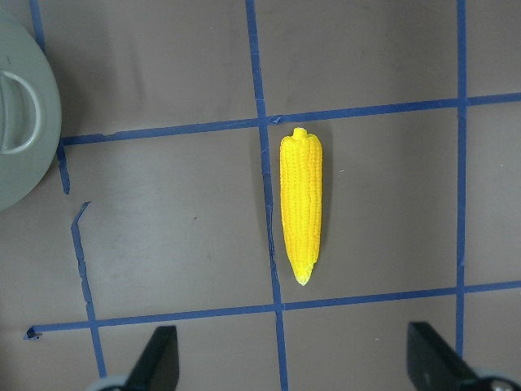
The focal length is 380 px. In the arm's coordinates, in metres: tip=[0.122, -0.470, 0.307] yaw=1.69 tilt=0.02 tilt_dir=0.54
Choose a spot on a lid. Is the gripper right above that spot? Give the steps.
Lid: pixel (29, 98)
Going straight down, the gripper lands at: (271, 211)
Error right in the image ≈ -0.222 m
Error up in the image ≈ 0.130 m
Image right, in the arm's axes = (cos(yaw), sin(yaw)) = (cos(1.69), sin(1.69)) = (-0.119, 0.993)
Image up, in the arm's axes = (-sin(yaw), cos(yaw)) = (-0.993, -0.119)
Move = error right × image right + error up × image up = -0.222 × (-0.119, 0.993) + 0.130 × (-0.993, -0.119) = (-0.103, -0.236) m
Goal = tip + move = (0.122, -0.470) + (-0.103, -0.236) = (0.019, -0.706) m
Length of the move = √((-0.103)² + (-0.236)²) = 0.257 m
Lined up (within 0.02 m)? 0.257 ≥ 0.02, so no
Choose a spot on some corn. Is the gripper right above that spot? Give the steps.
Corn: pixel (301, 148)
Going straight down, the gripper lands at: (271, 211)
Error right in the image ≈ 0.033 m
Error up in the image ≈ 0.077 m
Image right, in the arm's axes = (cos(yaw), sin(yaw)) = (cos(1.69), sin(1.69)) = (-0.119, 0.993)
Image up, in the arm's axes = (-sin(yaw), cos(yaw)) = (-0.993, -0.119)
Move = error right × image right + error up × image up = 0.033 × (-0.119, 0.993) + 0.077 × (-0.993, -0.119) = (-0.080, 0.024) m
Goal = tip + move = (0.122, -0.470) + (-0.080, 0.024) = (0.042, -0.446) m
Length of the move = √((-0.080)² + 0.024²) = 0.084 m
Lined up (within 0.02 m)? 0.084 ≥ 0.02, so no
